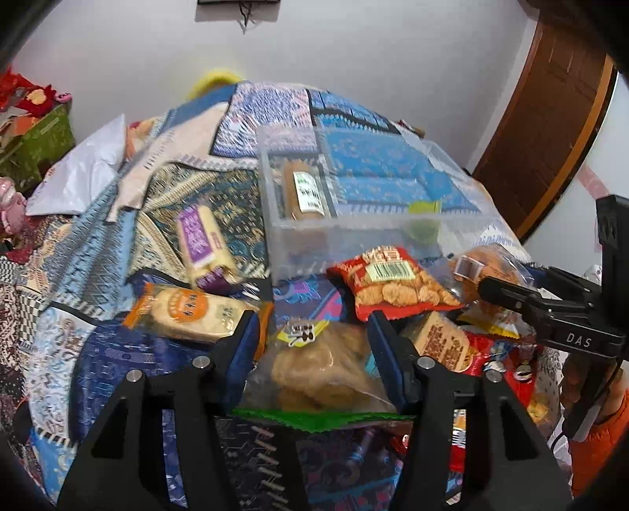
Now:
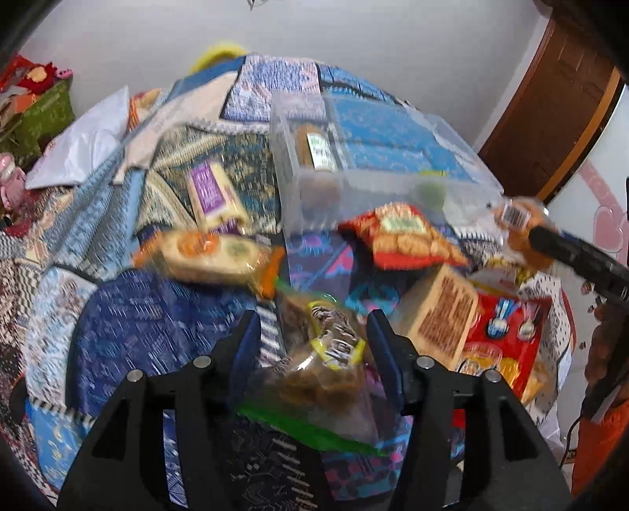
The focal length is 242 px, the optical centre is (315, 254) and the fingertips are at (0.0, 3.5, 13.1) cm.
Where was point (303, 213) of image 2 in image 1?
[290, 259]
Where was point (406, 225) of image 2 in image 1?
[393, 272]
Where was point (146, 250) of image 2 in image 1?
[138, 312]
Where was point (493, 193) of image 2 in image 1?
[490, 221]
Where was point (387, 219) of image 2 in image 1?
[373, 267]
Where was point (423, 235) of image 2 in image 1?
[411, 282]
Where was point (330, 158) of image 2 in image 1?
[317, 198]
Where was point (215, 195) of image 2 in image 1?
[202, 242]
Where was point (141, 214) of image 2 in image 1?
[133, 259]
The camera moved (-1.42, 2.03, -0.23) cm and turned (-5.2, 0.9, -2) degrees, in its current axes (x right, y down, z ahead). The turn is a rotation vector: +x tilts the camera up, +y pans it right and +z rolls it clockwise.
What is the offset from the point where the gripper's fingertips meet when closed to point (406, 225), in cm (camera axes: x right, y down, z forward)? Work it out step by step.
Match in image 1: (393, 272)
Lens distortion: too large to triangulate
Estimated depth ≈ 16.4 cm
Right of the camera ≈ 6.5 cm
Down from the camera ≈ -2.1 cm
From the fingertips = (right, down, depth) − fingertips = (6.5, -2.1, 16.4) − (0.0, 3.5, 13.1) = (6.5, -5.6, 3.3) cm
Between the fingers? no
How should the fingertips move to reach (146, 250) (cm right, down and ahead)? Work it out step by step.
Match in image 1: (138, 312)
Lens distortion: too large to triangulate
Estimated depth ≈ 14.1 cm
Right of the camera ≈ -12.0 cm
Down from the camera ≈ -0.3 cm
From the fingertips = (right, down, depth) − fingertips = (-12.0, -0.3, 14.1) − (0.0, 3.5, 13.1) = (-12.0, -3.8, 1.0) cm
Between the fingers? no
